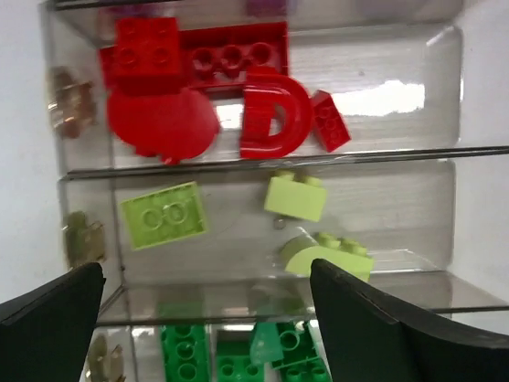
<question>which direction should the gripper slide sideways so it gets farther from the yellow-green lego near <343, 251>?</question>
<answer>left</answer>
<question>where is the yellow-green lego near <343, 251> relative to the dark green lego near <239, 378> in camera left/right, up/down, forward/back terms? (in centimeters)</question>
<answer>right by 5.7 cm, then up by 8.4 cm, then back by 2.8 cm</answer>
<question>The small red lego near <148, 58> is fixed in place; which horizontal direction should the yellow-green lego near <343, 251> be shifted to reach it?</question>
<answer>left</answer>
<question>If you start at the dark green lego near <239, 378> and move toward the small red lego near <148, 58> in the picture, do you go down or up?</question>
<answer>up</answer>
